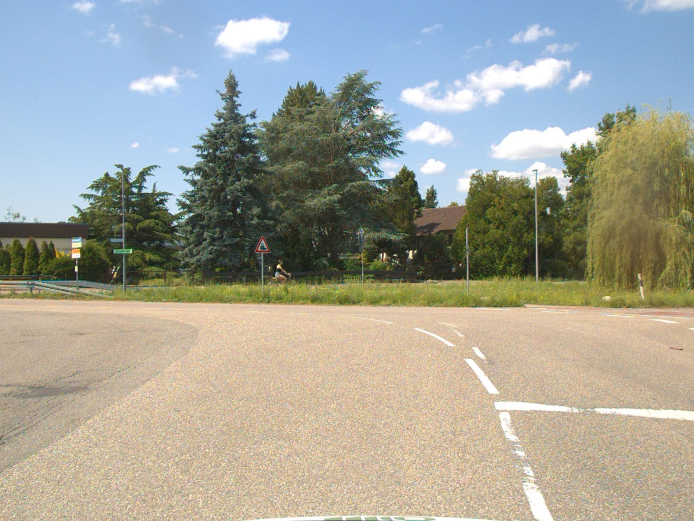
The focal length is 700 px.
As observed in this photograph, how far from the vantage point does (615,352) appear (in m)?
11.4

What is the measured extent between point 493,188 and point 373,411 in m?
54.2

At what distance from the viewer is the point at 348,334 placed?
13.7m

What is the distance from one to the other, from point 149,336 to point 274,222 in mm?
37653

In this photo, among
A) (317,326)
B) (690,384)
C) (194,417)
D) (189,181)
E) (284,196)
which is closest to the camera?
(194,417)

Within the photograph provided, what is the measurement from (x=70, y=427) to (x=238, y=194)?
4242 centimetres

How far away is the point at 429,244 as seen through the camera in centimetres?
6413

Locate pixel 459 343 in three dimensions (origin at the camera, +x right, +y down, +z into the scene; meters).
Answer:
(1.98, 1.39, 12.38)

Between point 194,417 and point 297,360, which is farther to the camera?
point 297,360

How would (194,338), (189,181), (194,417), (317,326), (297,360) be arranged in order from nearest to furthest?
1. (194,417)
2. (297,360)
3. (194,338)
4. (317,326)
5. (189,181)

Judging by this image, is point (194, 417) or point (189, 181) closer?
point (194, 417)

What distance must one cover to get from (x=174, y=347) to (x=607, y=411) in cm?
722

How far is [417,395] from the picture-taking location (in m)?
7.69

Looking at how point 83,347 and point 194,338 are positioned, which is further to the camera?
point 194,338

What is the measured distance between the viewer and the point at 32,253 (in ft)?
148

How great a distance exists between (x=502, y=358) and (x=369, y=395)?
362 centimetres

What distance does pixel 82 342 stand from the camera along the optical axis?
1242 cm

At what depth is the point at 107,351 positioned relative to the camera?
1125cm

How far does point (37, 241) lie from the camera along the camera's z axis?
53336 mm

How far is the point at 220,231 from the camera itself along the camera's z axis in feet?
161

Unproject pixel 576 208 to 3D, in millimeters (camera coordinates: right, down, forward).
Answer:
(22464, -4851, 68739)

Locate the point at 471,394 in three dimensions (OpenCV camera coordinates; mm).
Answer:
(1386, 1411, 7794)

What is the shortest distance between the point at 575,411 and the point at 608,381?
1.84 metres
